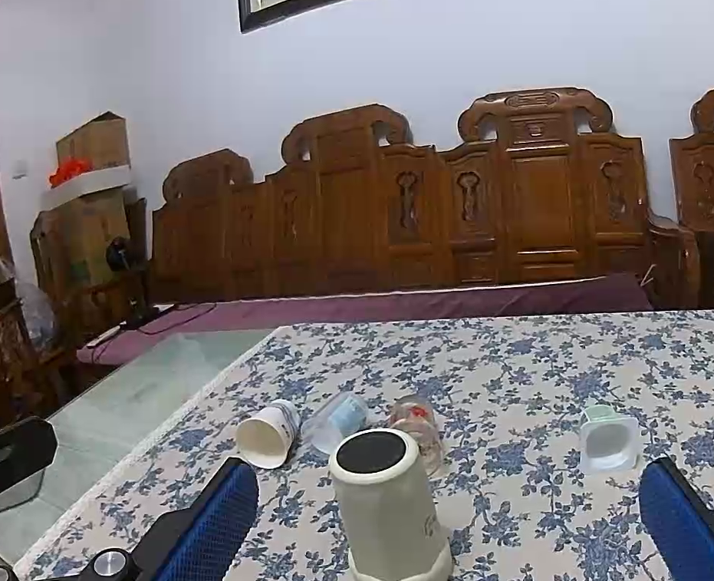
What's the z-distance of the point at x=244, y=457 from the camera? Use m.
0.572 metres
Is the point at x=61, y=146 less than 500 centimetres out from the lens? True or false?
True
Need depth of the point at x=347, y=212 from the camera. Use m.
1.749 metres
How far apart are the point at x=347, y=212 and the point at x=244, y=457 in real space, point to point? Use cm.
128.2 centimetres
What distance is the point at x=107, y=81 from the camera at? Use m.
2.200 metres
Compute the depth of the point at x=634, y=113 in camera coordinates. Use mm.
1300 millimetres
